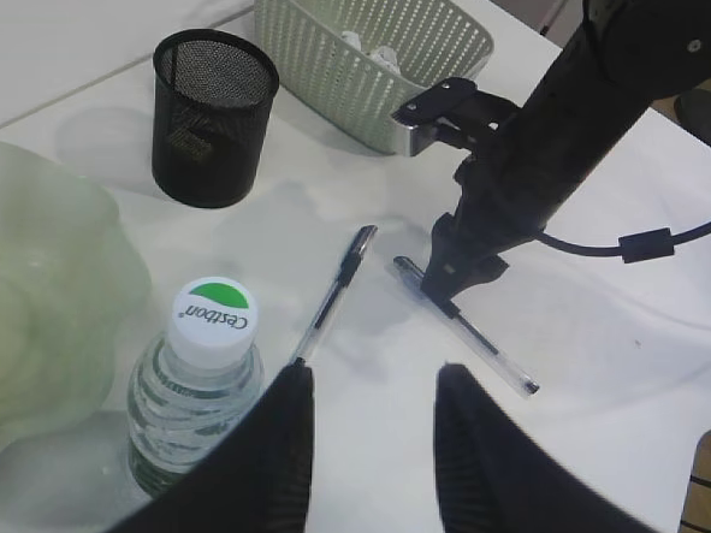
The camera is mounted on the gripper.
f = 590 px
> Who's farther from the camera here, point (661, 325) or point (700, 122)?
point (700, 122)
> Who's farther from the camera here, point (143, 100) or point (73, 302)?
point (143, 100)
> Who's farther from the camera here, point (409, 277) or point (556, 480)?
point (409, 277)
